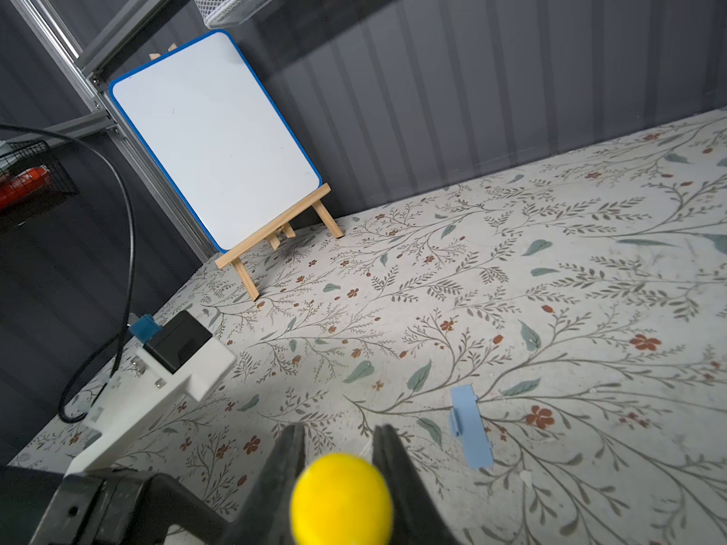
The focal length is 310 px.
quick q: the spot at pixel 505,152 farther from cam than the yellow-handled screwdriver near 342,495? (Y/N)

Y.

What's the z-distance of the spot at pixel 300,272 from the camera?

Roughly 56.1cm.

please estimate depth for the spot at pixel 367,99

Roughly 53.3cm.

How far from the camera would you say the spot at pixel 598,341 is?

Roughly 25.9cm.

